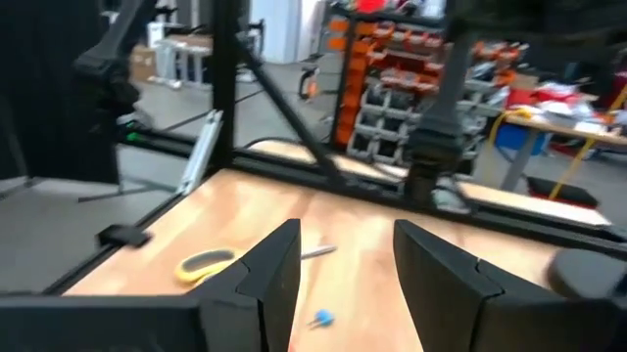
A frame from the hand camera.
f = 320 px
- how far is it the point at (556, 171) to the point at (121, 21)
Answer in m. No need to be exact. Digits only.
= 3.6
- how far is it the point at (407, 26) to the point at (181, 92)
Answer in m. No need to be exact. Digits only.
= 3.2
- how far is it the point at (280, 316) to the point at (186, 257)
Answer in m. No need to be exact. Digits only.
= 0.3
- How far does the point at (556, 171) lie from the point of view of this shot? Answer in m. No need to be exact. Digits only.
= 3.0
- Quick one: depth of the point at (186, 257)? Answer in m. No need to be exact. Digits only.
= 0.4
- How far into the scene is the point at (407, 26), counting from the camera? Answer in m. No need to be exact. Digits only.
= 1.9
